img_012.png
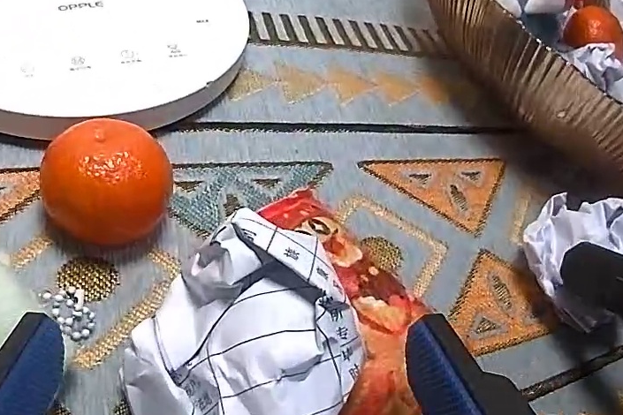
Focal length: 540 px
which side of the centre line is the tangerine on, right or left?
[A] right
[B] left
[B] left
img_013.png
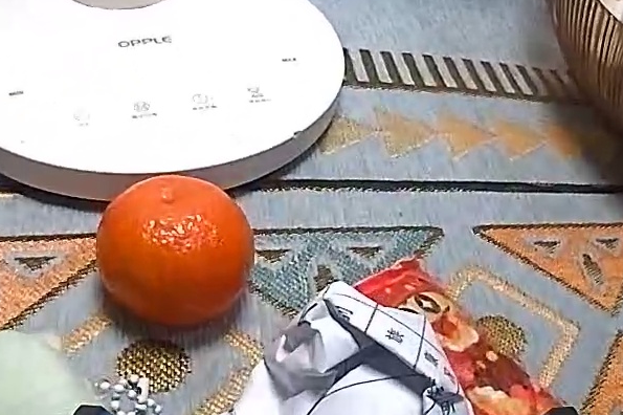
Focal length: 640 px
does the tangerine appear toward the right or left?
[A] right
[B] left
[B] left
